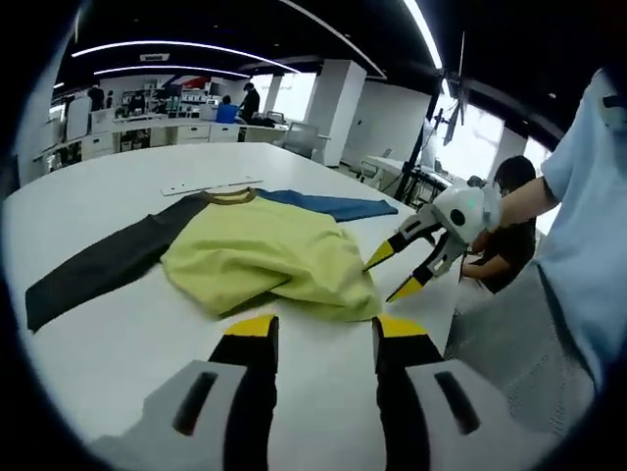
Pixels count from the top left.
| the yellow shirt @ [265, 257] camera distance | 10 inches |
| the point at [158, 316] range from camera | 6 inches |
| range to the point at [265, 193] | 19 inches |
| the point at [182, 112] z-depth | 153 inches |
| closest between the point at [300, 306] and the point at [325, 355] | the point at [325, 355] |
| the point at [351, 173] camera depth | 178 inches |
